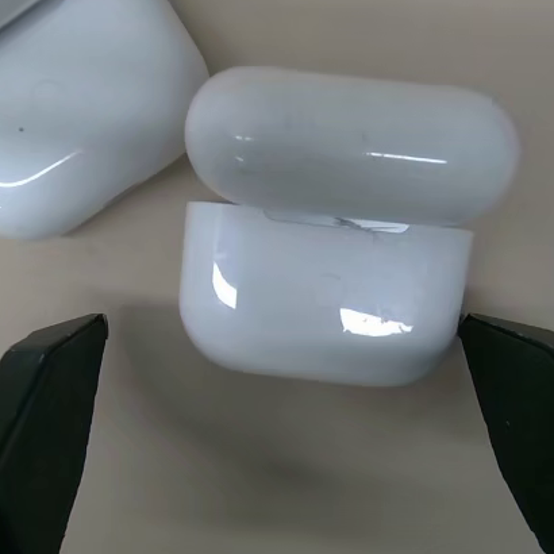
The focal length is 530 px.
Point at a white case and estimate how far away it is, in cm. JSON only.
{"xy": [327, 229], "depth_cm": 8.4}
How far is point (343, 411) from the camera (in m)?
0.099
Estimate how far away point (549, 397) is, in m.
0.073
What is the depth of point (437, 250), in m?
0.085
